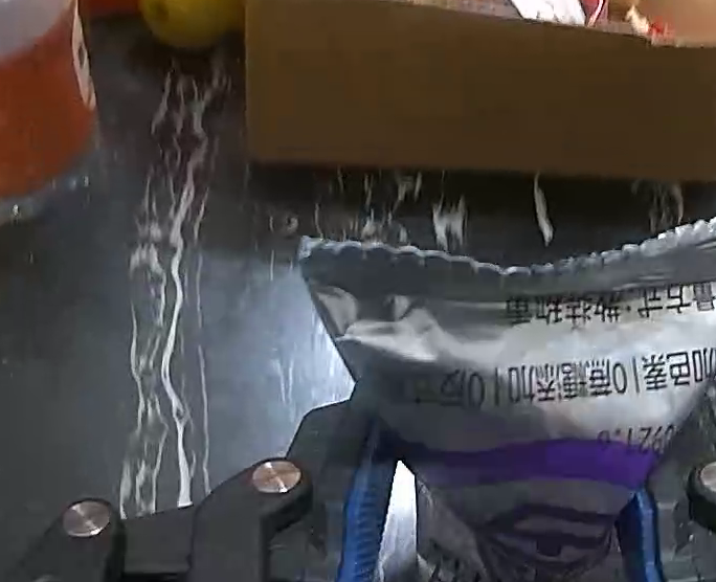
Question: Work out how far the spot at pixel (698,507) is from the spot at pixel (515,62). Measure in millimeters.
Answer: approx. 179 mm

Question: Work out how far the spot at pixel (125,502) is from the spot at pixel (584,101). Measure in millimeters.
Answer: approx. 217 mm

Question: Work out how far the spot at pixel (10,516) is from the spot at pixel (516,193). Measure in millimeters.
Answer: approx. 233 mm

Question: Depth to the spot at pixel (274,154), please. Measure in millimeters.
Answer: approx. 259 mm

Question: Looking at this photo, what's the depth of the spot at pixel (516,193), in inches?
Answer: approx. 10.5 in

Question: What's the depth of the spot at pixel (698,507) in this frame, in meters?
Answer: approx. 0.072 m

